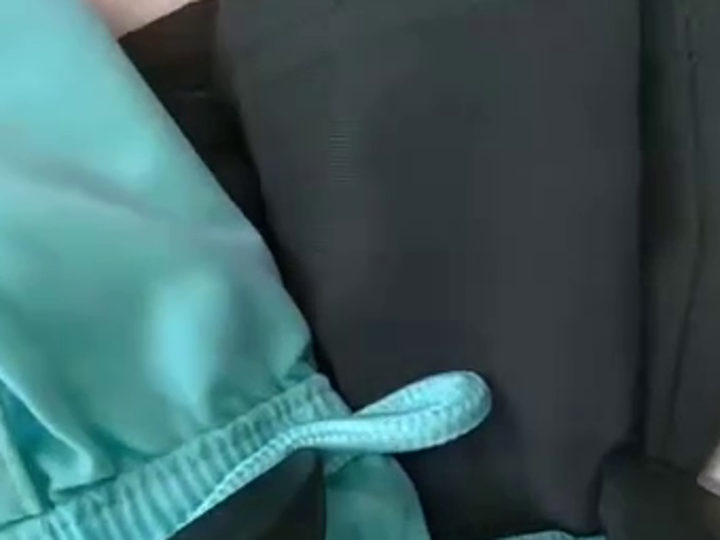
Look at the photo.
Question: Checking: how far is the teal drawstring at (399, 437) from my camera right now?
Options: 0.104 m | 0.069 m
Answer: 0.104 m

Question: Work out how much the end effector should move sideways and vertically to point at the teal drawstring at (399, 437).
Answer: 0.011 m left, then 0.009 m up

